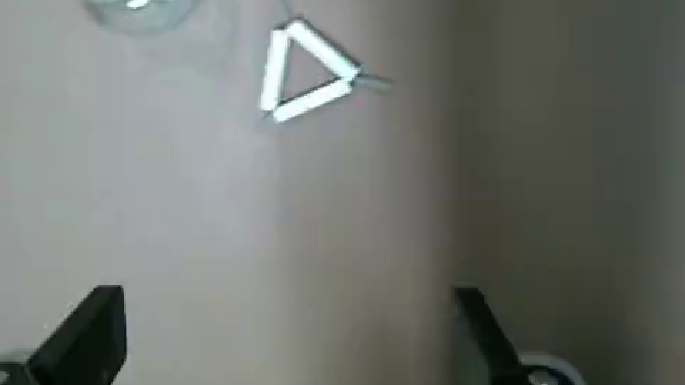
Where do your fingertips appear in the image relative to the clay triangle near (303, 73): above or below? Below.
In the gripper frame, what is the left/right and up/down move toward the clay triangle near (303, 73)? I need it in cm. 0.8 cm to the left, 5.1 cm up.
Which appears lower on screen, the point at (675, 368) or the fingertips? The point at (675, 368).
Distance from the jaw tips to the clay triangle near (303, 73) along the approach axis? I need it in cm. Approximately 22.9 cm.
